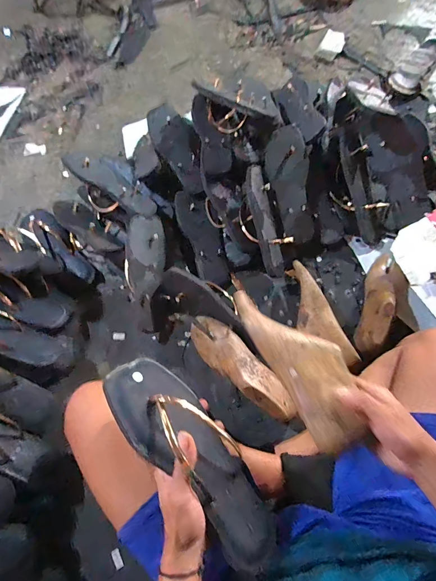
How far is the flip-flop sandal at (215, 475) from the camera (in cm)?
36.9
